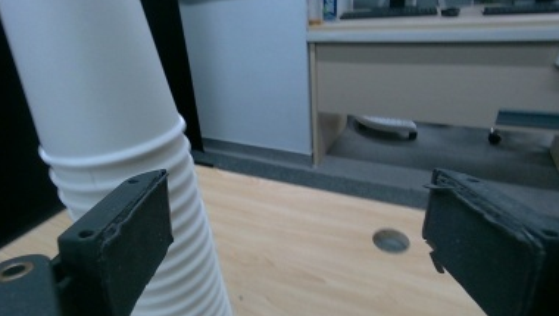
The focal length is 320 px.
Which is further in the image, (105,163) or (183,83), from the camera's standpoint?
(183,83)

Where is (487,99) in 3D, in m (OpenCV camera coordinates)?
(0.838, -0.237, 1.310)

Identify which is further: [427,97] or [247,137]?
[247,137]

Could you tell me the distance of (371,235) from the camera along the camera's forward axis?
46.0 centimetres

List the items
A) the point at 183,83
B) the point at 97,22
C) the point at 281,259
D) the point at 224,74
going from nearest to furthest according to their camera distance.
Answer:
the point at 97,22 → the point at 281,259 → the point at 183,83 → the point at 224,74

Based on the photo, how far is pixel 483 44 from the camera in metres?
1.224

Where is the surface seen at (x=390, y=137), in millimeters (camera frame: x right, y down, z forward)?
(708, -131, 2063)

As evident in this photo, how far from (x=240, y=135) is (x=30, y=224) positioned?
1.132 m

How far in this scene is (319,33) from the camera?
1.467 m

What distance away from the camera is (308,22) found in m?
1.488

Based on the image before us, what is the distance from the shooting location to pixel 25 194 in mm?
1297

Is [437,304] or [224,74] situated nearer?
[437,304]

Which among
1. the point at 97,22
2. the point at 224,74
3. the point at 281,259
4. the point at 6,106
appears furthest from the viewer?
the point at 224,74

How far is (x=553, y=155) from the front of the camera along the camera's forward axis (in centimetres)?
168.4

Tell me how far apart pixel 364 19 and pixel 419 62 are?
1.191 ft

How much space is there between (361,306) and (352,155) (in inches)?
62.51

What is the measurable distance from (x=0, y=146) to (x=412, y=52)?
1.670 m

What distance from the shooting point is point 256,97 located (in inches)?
70.09

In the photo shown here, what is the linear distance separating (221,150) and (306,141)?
617 millimetres

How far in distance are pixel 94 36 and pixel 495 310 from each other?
7.68 inches

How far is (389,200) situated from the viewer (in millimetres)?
1500

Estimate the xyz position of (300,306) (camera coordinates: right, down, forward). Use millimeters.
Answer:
(25, 172, 367)

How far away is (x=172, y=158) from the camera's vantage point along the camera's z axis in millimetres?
203
